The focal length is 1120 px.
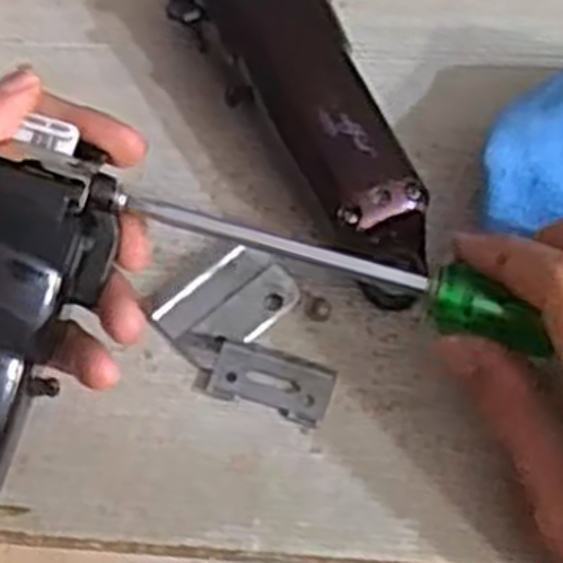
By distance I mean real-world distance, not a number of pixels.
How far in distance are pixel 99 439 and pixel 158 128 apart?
0.425ft

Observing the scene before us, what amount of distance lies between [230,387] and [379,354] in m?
0.053

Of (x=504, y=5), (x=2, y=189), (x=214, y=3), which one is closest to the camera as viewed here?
(x=2, y=189)

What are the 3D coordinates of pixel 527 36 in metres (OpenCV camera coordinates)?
(0.097, -0.097, 0.453)

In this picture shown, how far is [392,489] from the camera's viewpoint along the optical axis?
14.28 inches

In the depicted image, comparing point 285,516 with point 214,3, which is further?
point 214,3

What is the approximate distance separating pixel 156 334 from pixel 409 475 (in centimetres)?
9.9

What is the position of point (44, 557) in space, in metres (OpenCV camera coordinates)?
(-0.135, 0.157, 0.631)

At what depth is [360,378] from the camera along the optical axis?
38.2 cm

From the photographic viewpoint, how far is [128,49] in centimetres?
45.8

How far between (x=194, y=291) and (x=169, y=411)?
0.044 m

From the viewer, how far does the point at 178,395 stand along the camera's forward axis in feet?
1.246

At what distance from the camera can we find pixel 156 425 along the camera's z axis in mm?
375

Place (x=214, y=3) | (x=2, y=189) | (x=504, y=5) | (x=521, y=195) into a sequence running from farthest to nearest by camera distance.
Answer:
1. (x=504, y=5)
2. (x=214, y=3)
3. (x=521, y=195)
4. (x=2, y=189)

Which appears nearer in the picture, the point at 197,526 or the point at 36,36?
the point at 197,526

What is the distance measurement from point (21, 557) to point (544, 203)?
38.8cm

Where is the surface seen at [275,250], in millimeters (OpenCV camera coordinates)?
(-2, -11, 405)

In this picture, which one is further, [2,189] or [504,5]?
[504,5]

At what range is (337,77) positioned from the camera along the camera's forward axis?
0.396 m

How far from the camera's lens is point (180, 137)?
43.3 centimetres

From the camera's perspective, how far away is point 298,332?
1.278 feet

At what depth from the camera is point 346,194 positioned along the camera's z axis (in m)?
0.377

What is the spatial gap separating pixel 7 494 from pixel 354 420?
0.117 m
